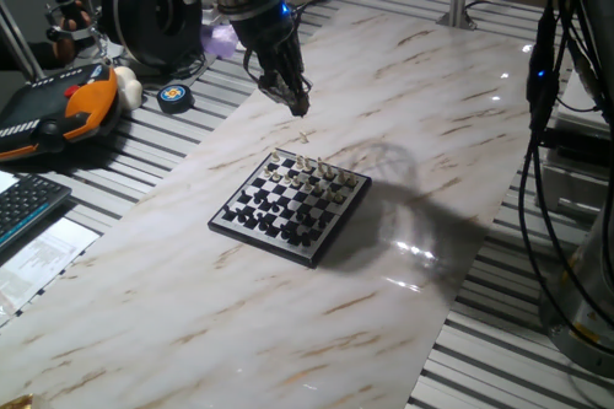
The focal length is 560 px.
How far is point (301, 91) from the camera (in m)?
0.825
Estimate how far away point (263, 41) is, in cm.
71.7
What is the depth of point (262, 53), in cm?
72.9
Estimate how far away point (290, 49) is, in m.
0.771
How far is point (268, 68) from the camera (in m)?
0.737
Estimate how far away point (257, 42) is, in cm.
71.8
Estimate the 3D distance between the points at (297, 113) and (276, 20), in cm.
14.7
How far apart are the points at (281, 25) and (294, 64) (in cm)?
8.1
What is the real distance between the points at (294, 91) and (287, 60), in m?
0.046
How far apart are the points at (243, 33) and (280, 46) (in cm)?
5.9
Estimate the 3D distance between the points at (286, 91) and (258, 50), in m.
0.066
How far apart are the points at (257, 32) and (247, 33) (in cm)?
1.4
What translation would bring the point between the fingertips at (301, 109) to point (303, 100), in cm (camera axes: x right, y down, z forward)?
0.4, -1.4, -0.4
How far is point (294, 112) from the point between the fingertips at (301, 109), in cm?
2.3
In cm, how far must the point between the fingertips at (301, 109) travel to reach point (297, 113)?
2.4
